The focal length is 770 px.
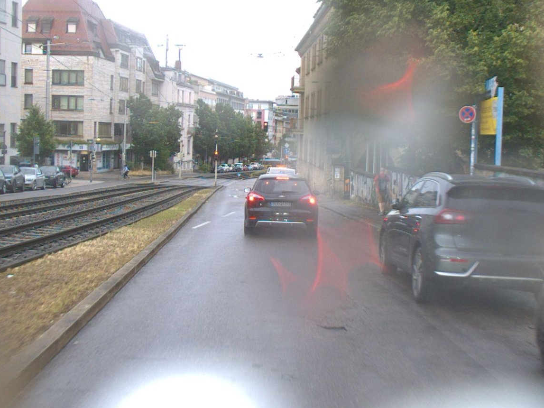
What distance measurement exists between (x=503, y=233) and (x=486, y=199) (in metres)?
0.42

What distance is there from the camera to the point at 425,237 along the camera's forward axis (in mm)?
8789

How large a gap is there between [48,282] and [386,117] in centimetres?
2091

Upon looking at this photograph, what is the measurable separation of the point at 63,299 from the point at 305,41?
62.8m

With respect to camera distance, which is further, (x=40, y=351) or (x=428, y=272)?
(x=428, y=272)

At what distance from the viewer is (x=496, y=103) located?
2134 centimetres

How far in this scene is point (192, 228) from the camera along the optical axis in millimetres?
19838

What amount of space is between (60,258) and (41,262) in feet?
1.71

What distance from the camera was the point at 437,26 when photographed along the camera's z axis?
2349 centimetres

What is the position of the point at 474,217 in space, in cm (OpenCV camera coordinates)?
(234, 16, 883)

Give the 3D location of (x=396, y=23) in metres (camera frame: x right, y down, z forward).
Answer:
(3.81, -5.24, 23.17)

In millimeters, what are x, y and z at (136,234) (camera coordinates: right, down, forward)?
(-2785, 592, 15879)

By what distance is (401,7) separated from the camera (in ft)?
75.7

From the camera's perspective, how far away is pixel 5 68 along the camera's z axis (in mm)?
74702

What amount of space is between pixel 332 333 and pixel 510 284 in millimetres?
2591

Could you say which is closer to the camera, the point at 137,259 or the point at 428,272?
the point at 428,272

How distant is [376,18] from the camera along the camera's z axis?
25.9m

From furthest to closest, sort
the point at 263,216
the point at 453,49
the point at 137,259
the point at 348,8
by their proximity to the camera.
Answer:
the point at 348,8
the point at 453,49
the point at 263,216
the point at 137,259

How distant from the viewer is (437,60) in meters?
22.5

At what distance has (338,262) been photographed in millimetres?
13400

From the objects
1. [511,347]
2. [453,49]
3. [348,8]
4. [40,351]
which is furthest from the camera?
[348,8]

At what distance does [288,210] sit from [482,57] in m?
10.1

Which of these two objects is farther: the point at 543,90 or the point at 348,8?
the point at 348,8
